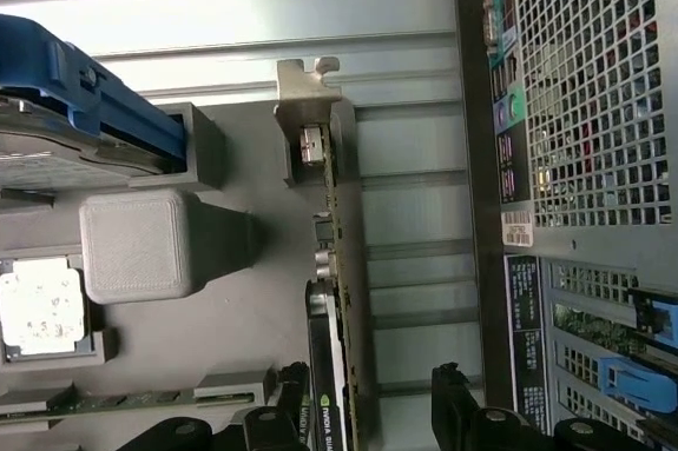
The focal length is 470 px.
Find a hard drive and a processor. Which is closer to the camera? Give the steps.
Hard drive: at (41, 139), depth: about 13.4 cm
Processor: at (41, 302), depth: about 24.0 cm
Comparison: 13.4 < 24.0
Closer to the camera: hard drive
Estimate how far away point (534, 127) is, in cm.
20.1
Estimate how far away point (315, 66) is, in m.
0.138
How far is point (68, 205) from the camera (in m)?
0.255
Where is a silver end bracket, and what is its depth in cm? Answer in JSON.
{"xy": [311, 95], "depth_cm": 13.9}
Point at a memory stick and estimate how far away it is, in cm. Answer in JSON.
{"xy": [125, 399], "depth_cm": 25.0}
